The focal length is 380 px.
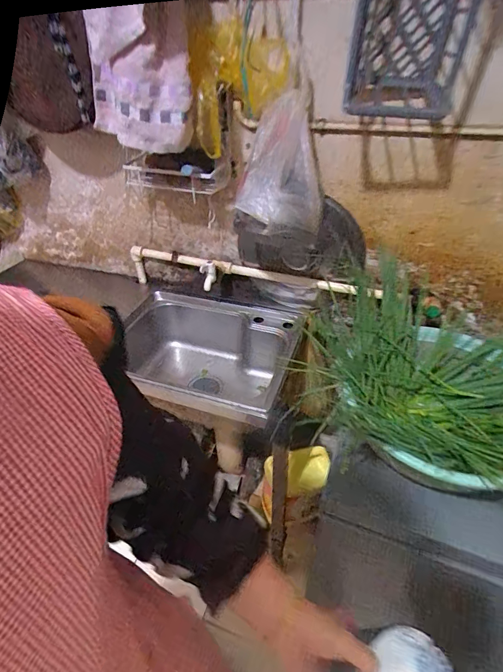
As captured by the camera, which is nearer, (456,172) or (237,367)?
(456,172)

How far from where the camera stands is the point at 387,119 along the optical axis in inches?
26.09

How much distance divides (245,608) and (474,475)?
36.9 centimetres

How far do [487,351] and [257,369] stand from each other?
0.594 meters

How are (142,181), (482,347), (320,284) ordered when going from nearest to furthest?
(482,347) → (142,181) → (320,284)

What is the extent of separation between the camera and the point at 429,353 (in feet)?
2.615

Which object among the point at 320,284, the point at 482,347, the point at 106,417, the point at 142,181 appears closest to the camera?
the point at 106,417

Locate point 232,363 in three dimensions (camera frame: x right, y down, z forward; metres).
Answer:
(-0.058, 0.083, 1.156)

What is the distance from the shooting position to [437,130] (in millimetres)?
699

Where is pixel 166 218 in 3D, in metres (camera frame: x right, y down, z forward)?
(-0.224, -0.310, 0.993)

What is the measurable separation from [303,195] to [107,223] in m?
0.577

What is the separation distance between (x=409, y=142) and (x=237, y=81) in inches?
13.78

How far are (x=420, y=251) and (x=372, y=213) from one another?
0.147 metres

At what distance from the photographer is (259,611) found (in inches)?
16.33

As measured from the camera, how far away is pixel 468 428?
673 mm

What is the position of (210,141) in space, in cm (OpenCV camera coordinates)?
(-7.7, -37.0, 71.7)

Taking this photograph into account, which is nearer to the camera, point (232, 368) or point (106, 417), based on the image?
point (106, 417)

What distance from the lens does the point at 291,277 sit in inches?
40.34

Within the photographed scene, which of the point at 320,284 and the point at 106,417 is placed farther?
the point at 320,284

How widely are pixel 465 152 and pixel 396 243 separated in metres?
0.229

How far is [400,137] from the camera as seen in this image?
2.430 ft

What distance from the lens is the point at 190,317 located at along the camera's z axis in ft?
3.816

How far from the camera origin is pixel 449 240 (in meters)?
0.893
